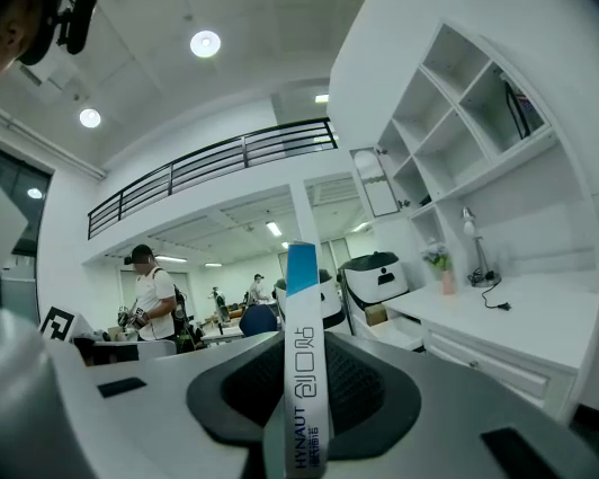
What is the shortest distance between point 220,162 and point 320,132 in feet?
6.02

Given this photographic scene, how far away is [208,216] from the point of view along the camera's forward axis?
2946 millimetres

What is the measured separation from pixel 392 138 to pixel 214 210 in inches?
100.59

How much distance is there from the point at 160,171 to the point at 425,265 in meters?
4.22

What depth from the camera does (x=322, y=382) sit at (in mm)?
75

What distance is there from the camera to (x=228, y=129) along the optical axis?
9.652ft

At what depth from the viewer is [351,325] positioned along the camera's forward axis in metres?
1.51

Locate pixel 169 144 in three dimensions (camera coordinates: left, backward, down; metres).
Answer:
(2.796, -2.916, -2.070)

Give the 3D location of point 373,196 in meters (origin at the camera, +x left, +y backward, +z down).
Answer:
(-0.506, -1.098, -0.300)

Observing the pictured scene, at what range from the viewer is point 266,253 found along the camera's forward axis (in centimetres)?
557.0

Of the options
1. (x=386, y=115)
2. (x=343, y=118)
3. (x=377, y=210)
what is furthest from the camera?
(x=343, y=118)

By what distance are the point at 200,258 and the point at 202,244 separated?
803 millimetres

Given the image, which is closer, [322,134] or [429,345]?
[429,345]

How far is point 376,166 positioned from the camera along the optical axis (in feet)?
3.74

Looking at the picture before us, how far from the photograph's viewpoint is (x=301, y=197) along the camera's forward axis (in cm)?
233.6

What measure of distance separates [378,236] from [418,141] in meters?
1.37

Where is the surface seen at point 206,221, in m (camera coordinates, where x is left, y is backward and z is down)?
(1.882, -3.211, -0.380)

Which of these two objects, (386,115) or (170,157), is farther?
(170,157)

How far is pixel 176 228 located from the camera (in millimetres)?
3110

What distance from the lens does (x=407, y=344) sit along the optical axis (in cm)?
61.4

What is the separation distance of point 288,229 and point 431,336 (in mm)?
4239

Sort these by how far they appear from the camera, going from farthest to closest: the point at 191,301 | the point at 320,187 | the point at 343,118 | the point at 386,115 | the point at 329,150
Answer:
the point at 191,301 > the point at 320,187 > the point at 329,150 > the point at 343,118 > the point at 386,115

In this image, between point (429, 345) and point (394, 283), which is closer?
point (429, 345)
